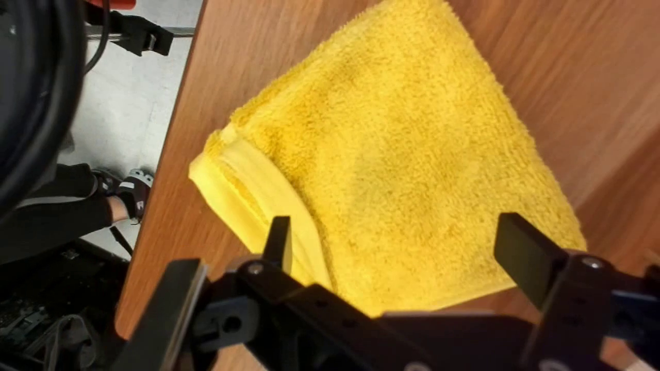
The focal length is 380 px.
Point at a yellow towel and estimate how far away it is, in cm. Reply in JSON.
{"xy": [408, 149], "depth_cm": 21.7}
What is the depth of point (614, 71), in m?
0.200
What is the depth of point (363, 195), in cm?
23.1
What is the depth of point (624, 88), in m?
0.203
